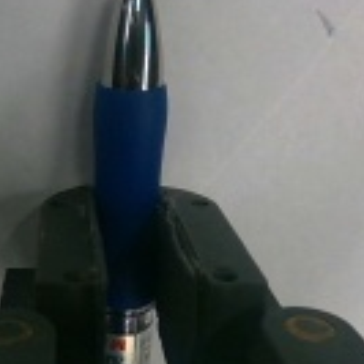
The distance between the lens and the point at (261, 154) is 12.4 centimeters.
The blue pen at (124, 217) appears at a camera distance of 9.1 centimeters.
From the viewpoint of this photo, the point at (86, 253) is 7.9 centimeters away.
